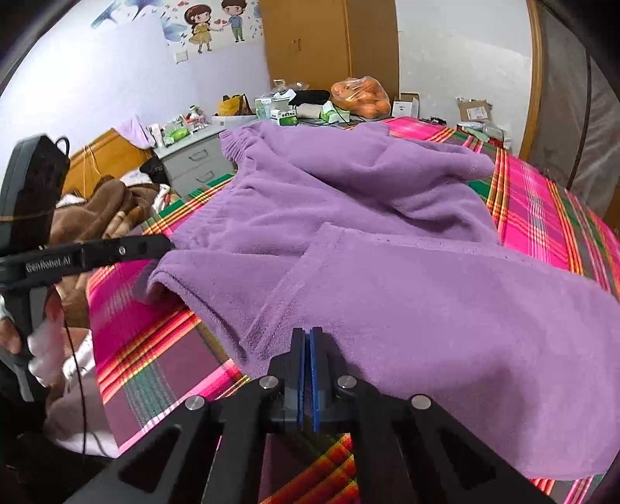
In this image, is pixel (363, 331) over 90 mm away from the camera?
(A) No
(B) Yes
B
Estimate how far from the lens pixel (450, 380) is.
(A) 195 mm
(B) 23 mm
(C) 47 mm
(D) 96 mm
D
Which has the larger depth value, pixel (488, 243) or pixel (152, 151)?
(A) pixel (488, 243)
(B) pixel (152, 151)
B
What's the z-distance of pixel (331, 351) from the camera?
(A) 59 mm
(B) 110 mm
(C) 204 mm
B
